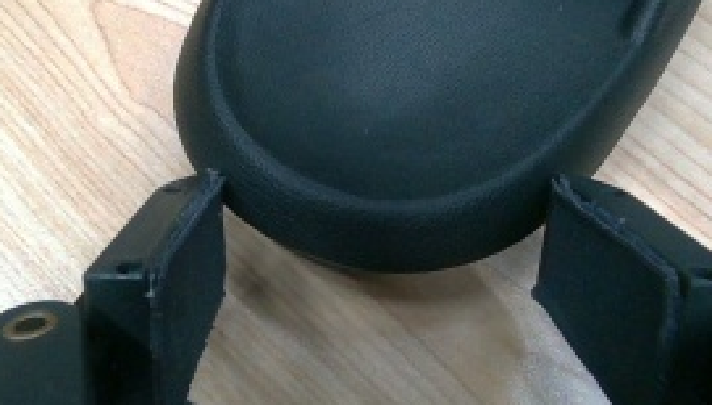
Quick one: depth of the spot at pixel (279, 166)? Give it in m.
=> 0.090 m
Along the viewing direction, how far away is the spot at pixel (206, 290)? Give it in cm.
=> 8.0 cm
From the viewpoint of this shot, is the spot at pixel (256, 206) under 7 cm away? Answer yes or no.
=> No
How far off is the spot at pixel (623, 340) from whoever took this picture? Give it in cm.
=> 7.4 cm
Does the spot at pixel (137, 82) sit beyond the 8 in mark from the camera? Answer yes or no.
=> No
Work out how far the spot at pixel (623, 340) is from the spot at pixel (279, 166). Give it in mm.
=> 54 mm
